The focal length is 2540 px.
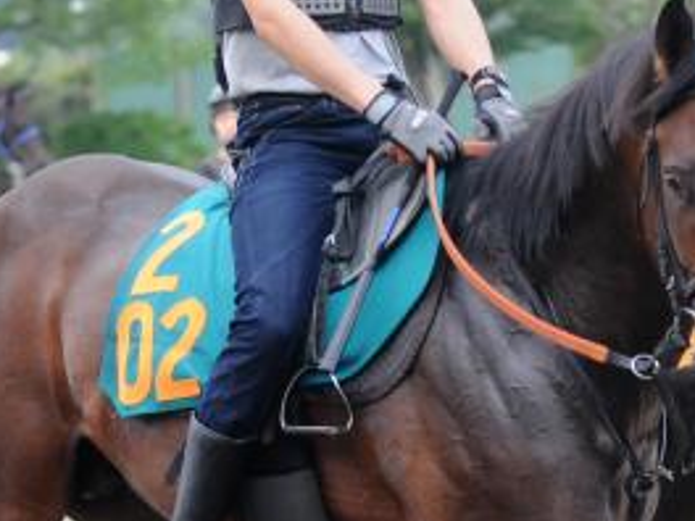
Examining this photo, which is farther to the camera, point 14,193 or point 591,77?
point 14,193

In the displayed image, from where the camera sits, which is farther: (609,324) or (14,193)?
(14,193)

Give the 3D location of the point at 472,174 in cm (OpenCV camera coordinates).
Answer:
(27, -19, 552)

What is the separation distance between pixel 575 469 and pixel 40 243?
1.93 meters

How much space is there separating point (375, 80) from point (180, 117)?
143ft

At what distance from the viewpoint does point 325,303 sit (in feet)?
18.2

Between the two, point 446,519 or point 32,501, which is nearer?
point 446,519

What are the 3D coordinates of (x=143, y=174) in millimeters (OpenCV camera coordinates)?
(-532, -225, 6710)

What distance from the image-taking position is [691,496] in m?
7.74

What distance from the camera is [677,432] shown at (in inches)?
221

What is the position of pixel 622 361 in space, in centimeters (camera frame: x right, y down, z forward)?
(55, 20, 507)

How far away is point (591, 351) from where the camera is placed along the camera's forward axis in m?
5.10

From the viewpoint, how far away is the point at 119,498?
6676mm

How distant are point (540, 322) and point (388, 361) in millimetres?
405

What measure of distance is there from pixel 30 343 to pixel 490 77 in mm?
1469

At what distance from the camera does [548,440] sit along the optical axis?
16.9ft

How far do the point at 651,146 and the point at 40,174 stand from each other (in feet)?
7.53

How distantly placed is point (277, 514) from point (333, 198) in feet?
2.31

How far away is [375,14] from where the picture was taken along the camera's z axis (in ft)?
19.3

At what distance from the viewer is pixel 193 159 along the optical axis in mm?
42484

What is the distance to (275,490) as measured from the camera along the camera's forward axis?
564 cm
